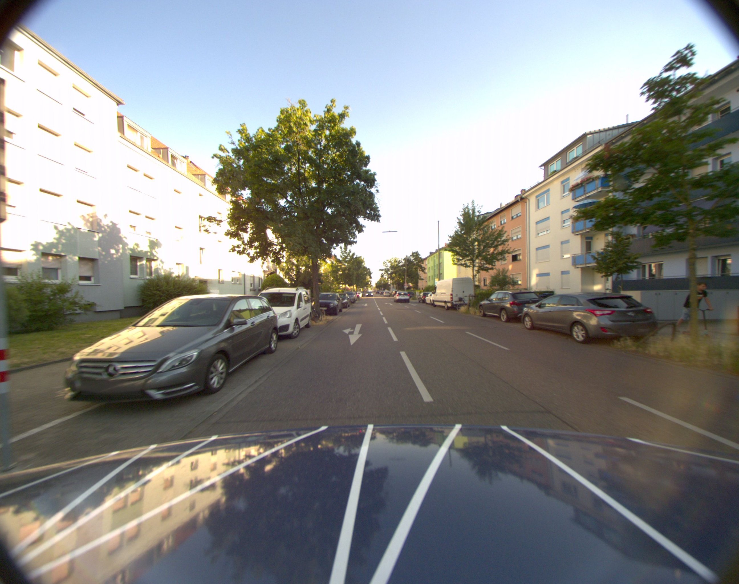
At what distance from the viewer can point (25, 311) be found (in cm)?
853

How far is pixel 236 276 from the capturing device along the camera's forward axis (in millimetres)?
28032

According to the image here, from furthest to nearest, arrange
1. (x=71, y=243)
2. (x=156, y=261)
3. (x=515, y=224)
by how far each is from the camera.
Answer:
(x=515, y=224)
(x=156, y=261)
(x=71, y=243)

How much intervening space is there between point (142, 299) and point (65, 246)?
494cm

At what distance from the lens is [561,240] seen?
2476 cm

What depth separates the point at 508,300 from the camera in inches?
485

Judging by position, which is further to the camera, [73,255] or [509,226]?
[509,226]

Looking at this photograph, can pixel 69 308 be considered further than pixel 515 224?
No

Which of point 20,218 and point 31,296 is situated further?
point 20,218

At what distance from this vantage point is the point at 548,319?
9068 millimetres

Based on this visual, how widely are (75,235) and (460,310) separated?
22112mm

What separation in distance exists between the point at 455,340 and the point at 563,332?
355cm

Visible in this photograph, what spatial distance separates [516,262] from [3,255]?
39.8 meters

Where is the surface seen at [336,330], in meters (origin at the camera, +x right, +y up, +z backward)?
(-1.51, -1.57, -11.50)

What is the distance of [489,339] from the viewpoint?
28.0 ft

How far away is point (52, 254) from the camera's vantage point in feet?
37.6

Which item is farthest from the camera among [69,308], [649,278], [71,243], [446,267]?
[446,267]

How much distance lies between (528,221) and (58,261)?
37875 mm

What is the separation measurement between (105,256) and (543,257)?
116 ft

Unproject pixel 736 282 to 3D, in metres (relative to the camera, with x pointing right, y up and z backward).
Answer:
(18.23, 0.64, -12.93)

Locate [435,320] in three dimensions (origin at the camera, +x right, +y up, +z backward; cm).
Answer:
(336, -134, -1359)

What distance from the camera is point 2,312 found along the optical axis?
7.49 meters

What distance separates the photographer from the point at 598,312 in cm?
718
